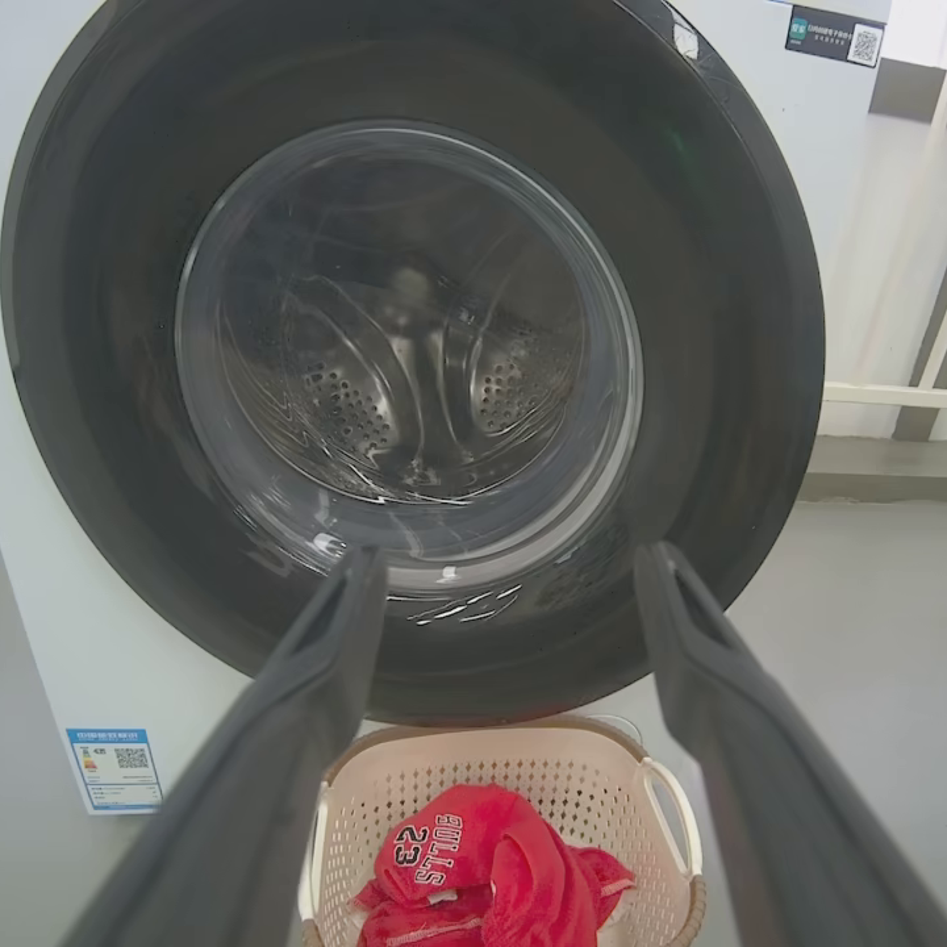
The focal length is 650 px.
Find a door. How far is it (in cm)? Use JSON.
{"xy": [91, 330], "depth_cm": 38.2}
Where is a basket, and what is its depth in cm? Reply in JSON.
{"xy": [522, 776], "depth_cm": 60.4}
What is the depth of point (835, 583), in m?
1.134
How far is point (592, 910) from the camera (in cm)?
47.3
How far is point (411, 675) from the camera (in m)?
0.477
